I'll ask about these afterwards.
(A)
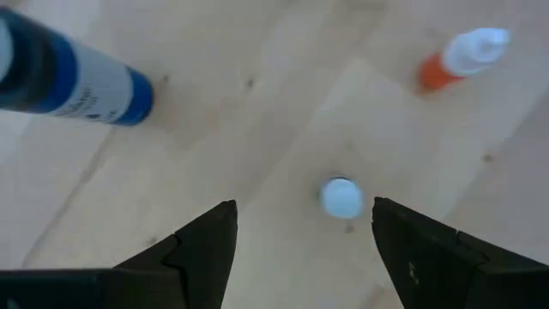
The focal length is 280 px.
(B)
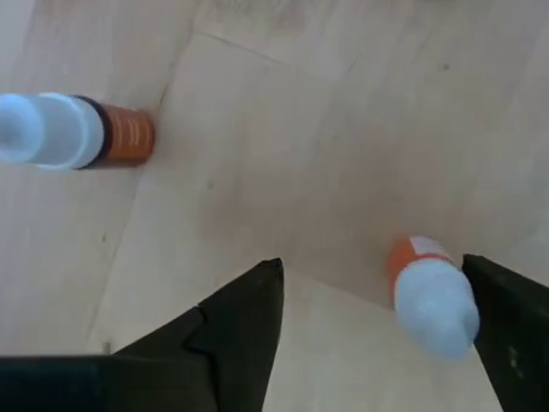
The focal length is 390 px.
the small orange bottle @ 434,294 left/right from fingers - Right 0.01 m
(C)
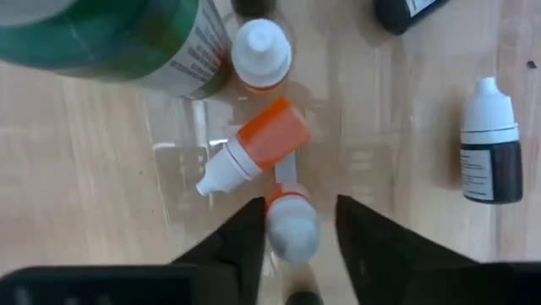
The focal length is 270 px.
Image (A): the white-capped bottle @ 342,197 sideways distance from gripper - Right 0.02 m
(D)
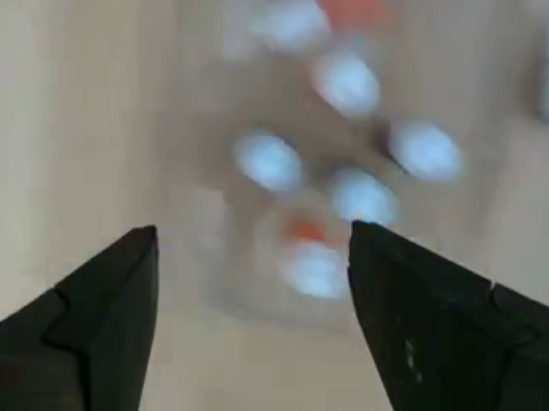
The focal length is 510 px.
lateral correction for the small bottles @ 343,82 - Right
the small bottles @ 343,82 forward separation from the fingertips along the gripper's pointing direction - 0.11 m
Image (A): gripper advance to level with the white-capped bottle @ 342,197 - 0.02 m
